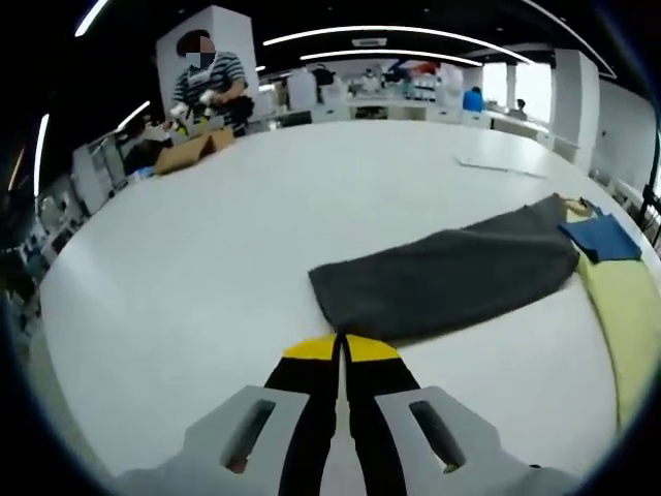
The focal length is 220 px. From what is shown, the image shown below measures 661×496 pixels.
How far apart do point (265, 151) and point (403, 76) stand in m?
6.15

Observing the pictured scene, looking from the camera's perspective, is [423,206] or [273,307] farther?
[423,206]

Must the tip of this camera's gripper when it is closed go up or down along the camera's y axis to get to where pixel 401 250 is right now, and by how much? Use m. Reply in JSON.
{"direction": "up", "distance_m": 0.045}

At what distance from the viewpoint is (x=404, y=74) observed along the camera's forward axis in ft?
14.75

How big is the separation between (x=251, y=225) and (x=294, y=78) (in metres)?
2.32

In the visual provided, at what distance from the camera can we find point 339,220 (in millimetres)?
262

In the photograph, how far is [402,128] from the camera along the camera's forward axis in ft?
2.25

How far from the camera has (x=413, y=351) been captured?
140mm

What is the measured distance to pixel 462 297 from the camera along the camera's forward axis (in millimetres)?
153

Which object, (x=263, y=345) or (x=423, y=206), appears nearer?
(x=263, y=345)

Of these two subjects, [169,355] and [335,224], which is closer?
[169,355]

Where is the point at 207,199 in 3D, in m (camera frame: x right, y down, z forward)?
(-0.267, -0.089, 0.377)

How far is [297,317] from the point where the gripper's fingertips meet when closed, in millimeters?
55

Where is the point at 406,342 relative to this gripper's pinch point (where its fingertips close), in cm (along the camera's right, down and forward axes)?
(5.2, 2.2, 2.1)

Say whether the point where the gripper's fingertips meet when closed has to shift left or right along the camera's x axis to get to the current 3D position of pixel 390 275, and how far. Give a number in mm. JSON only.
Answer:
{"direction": "right", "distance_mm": 45}

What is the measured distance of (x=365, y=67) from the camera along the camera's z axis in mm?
4523

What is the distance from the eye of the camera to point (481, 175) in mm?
347

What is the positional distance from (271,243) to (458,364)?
22.2 cm

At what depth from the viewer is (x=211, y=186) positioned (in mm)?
434

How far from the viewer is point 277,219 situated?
11.02 inches

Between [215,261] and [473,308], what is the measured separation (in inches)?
10.64

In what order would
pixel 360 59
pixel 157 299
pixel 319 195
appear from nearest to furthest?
pixel 157 299, pixel 319 195, pixel 360 59

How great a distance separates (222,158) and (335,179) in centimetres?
52.8

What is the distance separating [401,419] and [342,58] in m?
6.65

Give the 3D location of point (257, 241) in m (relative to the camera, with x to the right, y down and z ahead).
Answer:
(-0.098, -0.004, 0.250)

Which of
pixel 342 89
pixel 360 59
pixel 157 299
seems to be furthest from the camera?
pixel 360 59

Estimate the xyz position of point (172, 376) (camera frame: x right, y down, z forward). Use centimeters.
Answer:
(-15.0, 11.9, 12.6)
